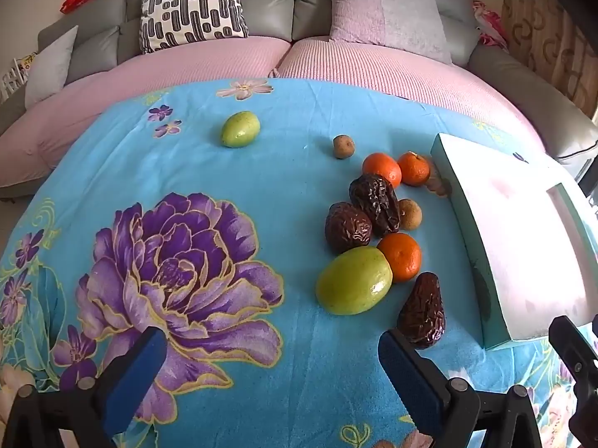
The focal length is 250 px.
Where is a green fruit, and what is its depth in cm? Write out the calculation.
Position in the image: (357, 279)
Endpoints: (324, 308), (384, 256)
Apparent size = sqrt((384 - 324)**2 + (308 - 256)**2) = 79 px
True size ~ 4.9 cm
Distance from the camera = focal length * true size / apparent size = 250 * 4.9 / 79 = 15.5 cm
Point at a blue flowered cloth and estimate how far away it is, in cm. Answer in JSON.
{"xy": [271, 397], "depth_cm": 13.7}
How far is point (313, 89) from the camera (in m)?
0.33
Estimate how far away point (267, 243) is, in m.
0.19
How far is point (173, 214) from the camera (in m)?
0.21
